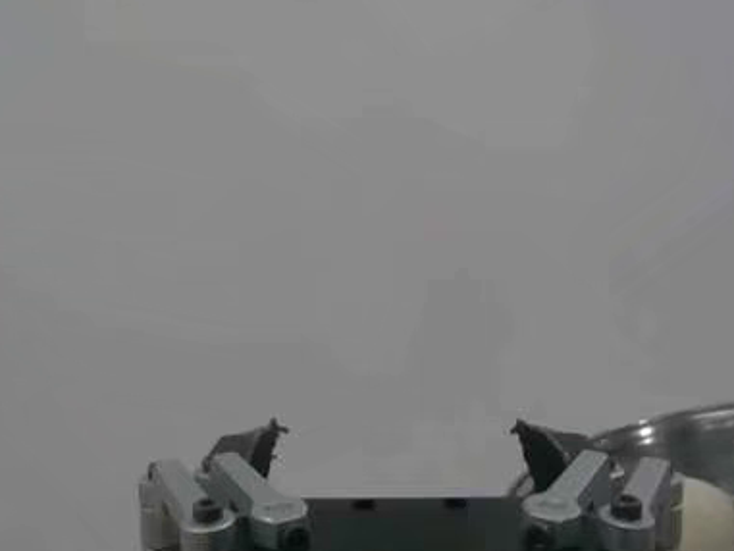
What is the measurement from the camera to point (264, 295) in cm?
58.6

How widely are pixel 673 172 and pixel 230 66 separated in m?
0.43

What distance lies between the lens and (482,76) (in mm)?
593

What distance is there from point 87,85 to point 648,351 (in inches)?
22.74

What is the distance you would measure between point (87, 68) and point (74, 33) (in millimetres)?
32

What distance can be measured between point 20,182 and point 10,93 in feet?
0.26

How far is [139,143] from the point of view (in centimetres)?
57.7

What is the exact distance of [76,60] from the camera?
572 millimetres

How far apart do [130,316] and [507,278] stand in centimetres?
35.2

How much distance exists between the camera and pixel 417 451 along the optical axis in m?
0.60

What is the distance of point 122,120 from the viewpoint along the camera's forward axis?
57.5 centimetres

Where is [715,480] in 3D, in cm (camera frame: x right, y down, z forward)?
(26.9, 15.8, 48.3)

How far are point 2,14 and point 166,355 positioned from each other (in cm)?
33.6

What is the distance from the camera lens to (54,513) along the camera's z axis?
0.59 meters

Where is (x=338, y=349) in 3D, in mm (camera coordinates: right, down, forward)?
(-27, 69, 591)

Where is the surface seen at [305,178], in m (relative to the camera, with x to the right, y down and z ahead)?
(-0.057, -0.088, 0.585)

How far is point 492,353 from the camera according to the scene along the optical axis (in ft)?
1.97

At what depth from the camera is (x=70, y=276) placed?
0.58 meters
